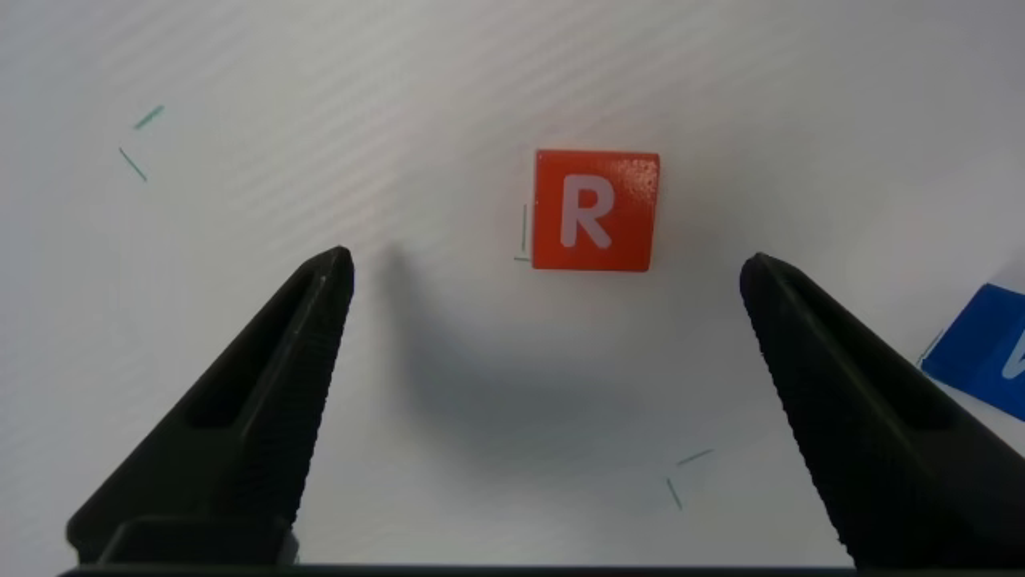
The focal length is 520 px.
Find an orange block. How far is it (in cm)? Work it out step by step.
Location: (596, 186)
Edge pixels: (535, 209), (654, 213)
Size in the image = sqrt((654 - 535)^2 + (213 - 209)^2) = 119 px
True size: about 3.0 cm
Depth = focal length * true size / size in the image = 520 * 3.0 / 119 = 13.1 cm
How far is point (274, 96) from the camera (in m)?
0.135
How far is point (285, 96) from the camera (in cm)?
13.5
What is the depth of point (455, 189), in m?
0.141
